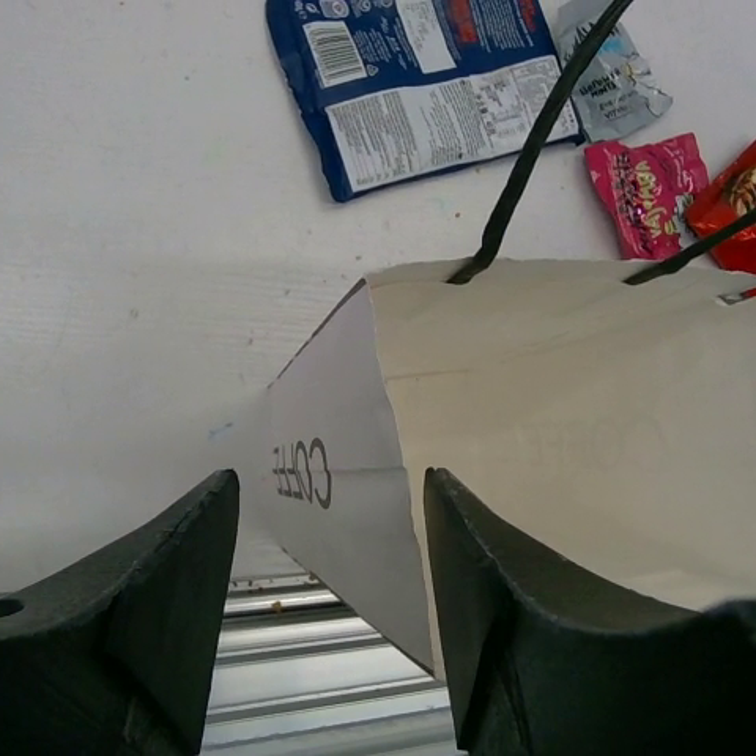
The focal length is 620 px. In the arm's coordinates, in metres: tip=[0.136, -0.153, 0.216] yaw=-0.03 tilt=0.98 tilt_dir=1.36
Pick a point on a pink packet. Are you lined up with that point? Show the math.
Pink packet: at (644, 185)
Spot straight below the gripper: (252, 468)
Error right in the picture ≈ 0.266 m
Error up in the picture ≈ 0.195 m
Picture right, in the arm's axes = (cos(yaw), sin(yaw)) = (cos(-0.03), sin(-0.03)) = (1.000, -0.030)
Picture up, in the arm's axes = (-sin(yaw), cos(yaw)) = (0.030, 1.000)
Move = error right * picture right + error up * picture up = 0.266 * (1.000, -0.030) + 0.195 * (0.030, 1.000) = (0.272, 0.187) m
Target = tip + move = (0.136, -0.153) + (0.272, 0.187) = (0.408, 0.034) m
Distance to move = sqrt(0.272^2 + 0.187^2) = 0.330 m
Lined up (within 0.02 m)? 0.330 >= 0.02, so no
